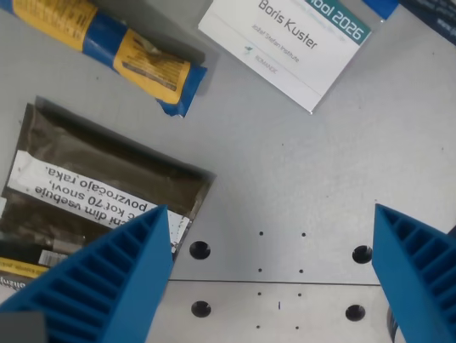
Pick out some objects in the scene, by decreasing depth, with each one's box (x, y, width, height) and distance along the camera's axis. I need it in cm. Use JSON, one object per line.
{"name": "white name badge", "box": [199, 0, 171, 112], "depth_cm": 37.2}
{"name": "blue and yellow tube", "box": [0, 0, 206, 117], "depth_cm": 35.3}

